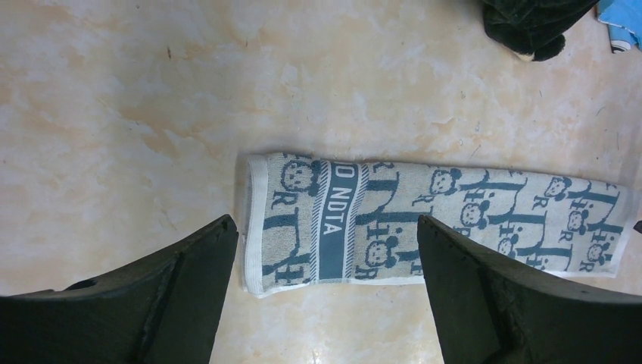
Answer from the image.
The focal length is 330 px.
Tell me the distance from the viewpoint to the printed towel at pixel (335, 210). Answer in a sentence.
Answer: From the viewpoint of this photo, the printed towel at pixel (335, 210) is 11.4 in away.
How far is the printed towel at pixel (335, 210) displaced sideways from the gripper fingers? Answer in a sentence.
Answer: The left-right offset of the printed towel at pixel (335, 210) with respect to the end effector is 0.3 in right.
